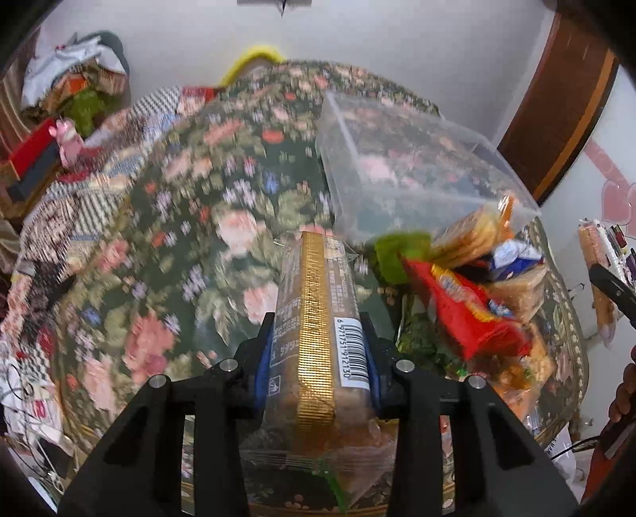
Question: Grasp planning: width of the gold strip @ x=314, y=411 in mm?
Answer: 11 mm

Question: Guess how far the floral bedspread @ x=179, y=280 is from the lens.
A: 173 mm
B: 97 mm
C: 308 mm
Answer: A

